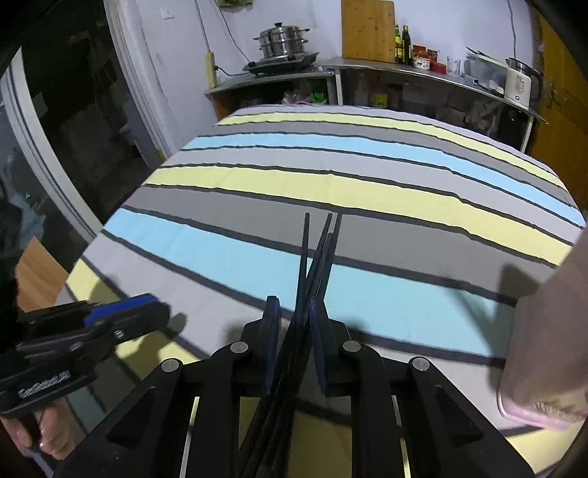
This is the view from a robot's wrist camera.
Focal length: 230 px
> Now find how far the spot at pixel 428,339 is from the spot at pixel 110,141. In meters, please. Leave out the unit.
3.573
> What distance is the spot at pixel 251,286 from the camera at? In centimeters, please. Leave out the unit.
16.2
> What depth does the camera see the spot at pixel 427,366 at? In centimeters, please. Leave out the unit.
6.3
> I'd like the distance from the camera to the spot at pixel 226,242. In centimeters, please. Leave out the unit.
19.4
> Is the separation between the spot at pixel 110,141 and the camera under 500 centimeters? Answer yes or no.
Yes.
